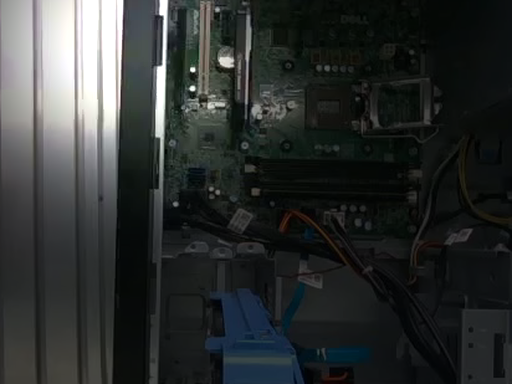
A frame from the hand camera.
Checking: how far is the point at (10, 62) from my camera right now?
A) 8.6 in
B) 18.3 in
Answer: B
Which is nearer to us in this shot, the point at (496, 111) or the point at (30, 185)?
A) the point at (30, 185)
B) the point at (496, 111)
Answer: B
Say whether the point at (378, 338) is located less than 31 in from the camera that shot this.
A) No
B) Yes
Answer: B
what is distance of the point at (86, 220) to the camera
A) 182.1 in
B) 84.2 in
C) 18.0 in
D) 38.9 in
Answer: C
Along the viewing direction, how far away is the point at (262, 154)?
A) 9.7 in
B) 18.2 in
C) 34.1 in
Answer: B
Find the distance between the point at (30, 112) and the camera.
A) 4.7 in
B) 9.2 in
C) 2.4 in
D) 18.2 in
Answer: D
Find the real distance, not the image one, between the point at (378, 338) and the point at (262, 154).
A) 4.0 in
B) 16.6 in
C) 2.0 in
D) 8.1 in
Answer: D
